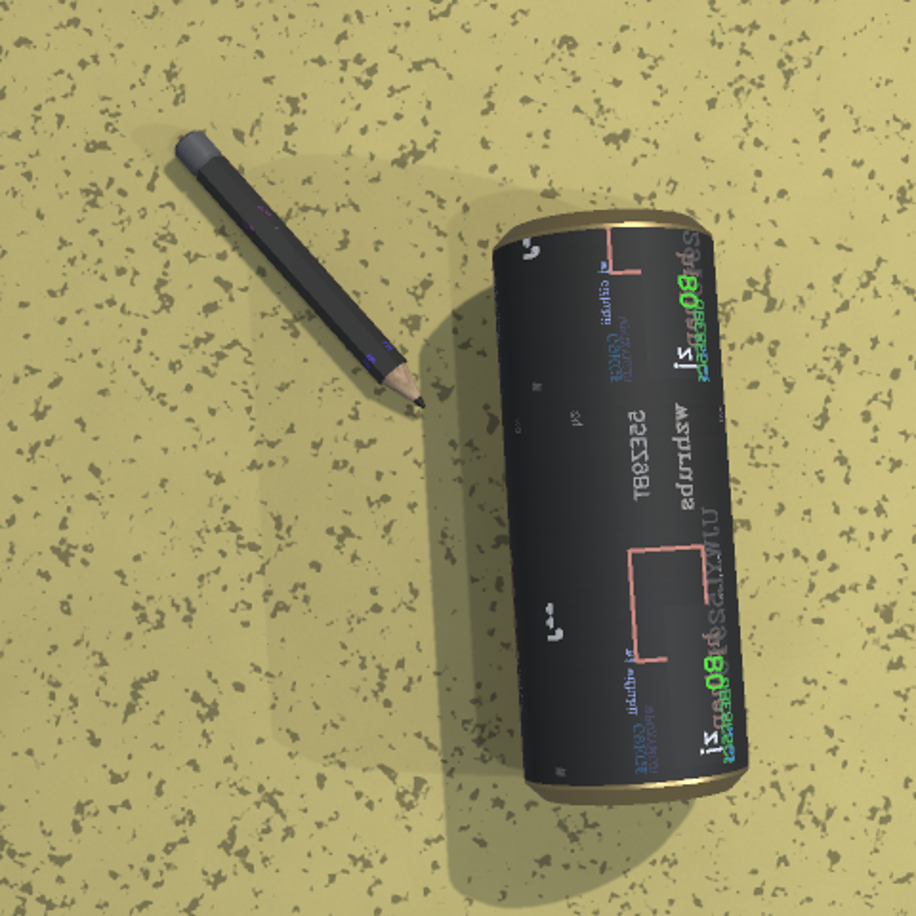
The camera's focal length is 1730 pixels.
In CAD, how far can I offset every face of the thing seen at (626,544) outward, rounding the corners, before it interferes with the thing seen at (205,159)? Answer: 25 mm
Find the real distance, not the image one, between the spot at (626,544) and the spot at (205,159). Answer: 150 mm
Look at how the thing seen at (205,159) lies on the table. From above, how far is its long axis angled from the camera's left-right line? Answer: 48 deg
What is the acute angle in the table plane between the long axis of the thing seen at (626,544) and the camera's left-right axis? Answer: 87 deg
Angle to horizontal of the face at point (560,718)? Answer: 39 deg
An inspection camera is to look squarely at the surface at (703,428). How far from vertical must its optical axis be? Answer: 51 deg
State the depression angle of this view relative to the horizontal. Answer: 84 deg
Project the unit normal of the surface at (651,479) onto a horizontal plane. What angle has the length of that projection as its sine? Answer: 17 deg
